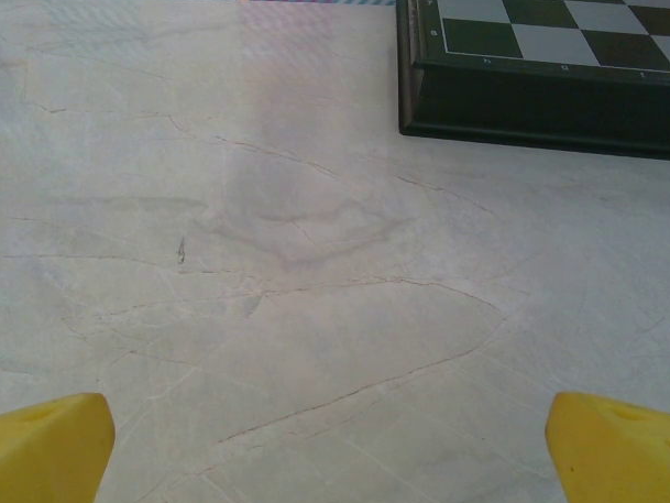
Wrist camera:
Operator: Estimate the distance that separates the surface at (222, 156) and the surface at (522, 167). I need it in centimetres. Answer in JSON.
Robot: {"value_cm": 16.1}
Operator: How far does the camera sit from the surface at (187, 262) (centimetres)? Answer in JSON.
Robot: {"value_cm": 18.4}
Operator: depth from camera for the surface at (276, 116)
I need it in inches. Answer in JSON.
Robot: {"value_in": 10.0}
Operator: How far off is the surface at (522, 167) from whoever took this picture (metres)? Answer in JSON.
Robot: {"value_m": 0.236}
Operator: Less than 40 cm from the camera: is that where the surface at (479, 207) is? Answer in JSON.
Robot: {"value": true}
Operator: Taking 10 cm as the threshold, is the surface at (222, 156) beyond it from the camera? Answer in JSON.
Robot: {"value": true}
